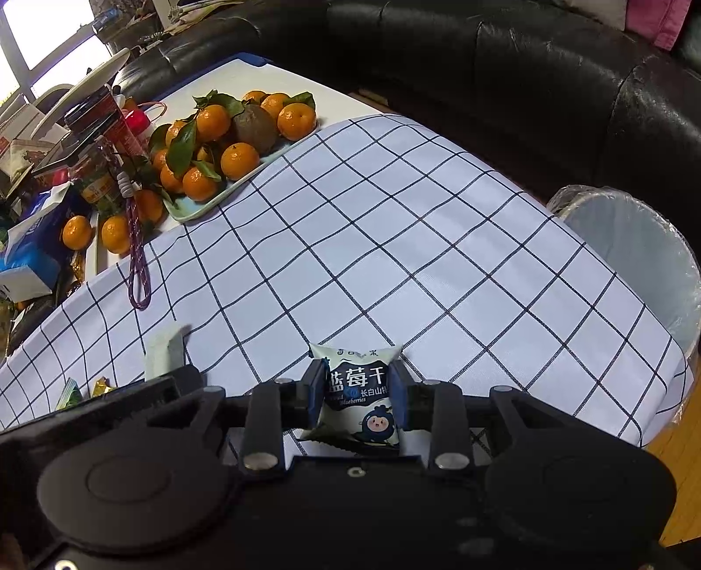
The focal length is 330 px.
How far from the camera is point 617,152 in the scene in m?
0.336

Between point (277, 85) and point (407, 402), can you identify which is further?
point (277, 85)

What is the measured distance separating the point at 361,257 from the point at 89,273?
0.301 metres

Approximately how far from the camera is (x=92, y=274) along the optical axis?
0.267 meters

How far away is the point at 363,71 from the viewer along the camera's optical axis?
73.4 cm

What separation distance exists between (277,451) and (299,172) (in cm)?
28.9

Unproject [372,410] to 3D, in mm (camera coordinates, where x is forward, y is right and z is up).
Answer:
(129, 6, -51)

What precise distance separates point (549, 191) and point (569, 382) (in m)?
0.452

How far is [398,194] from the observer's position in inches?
10.58

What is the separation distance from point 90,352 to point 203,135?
9.68 inches

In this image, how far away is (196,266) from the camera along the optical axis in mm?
263

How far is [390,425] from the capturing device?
12.6 centimetres

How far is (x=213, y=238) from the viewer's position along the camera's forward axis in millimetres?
278

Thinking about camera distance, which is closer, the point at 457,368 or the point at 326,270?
the point at 457,368

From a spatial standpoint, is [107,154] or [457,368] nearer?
[457,368]

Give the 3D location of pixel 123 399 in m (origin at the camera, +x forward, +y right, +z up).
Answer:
(0.100, -0.094, -0.044)

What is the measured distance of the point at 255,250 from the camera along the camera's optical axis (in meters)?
0.260

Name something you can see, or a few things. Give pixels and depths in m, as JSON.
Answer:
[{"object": "pale bar", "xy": [164, 350], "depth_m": 0.200}, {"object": "lined waste bin", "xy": [635, 259], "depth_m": 0.302}, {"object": "black sofa", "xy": [525, 79], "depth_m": 0.401}, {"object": "blueberry snack packet", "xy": [359, 390], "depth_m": 0.133}]
